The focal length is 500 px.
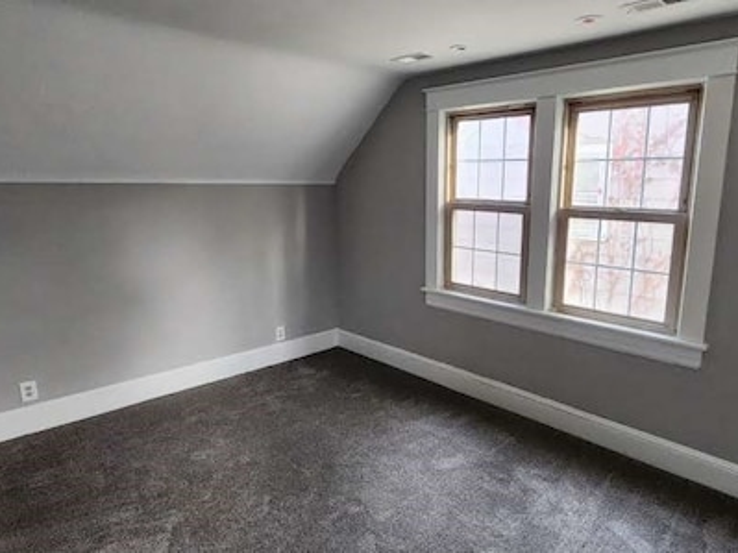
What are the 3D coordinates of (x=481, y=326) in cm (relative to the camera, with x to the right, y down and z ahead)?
(78, 34, 331)

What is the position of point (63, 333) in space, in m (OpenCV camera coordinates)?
(-1.83, 0.35, 3.31)

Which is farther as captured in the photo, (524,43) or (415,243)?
(415,243)

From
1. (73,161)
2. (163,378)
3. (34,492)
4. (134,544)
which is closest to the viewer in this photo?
(134,544)

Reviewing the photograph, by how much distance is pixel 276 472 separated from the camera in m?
2.65

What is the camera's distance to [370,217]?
4033 mm

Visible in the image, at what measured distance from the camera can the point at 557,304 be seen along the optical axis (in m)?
2.88

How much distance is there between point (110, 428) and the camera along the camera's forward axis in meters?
3.24

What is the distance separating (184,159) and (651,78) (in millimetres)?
2803

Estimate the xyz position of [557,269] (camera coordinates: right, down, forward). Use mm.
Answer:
(1132, -44, 2831)

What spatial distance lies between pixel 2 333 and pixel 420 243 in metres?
2.57

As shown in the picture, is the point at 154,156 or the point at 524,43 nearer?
the point at 524,43

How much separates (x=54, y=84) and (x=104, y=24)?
466mm

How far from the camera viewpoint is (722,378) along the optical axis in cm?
217

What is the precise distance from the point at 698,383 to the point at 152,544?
2.57m

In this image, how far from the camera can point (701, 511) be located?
208 centimetres

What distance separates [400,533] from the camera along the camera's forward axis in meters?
2.12

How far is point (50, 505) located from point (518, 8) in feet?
9.95

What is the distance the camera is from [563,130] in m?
2.67

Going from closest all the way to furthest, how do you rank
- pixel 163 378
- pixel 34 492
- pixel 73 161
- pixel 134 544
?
pixel 134 544 → pixel 34 492 → pixel 73 161 → pixel 163 378

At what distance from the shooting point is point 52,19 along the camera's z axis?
2.22 m

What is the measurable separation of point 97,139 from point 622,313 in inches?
121

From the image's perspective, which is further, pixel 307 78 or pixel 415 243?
pixel 415 243
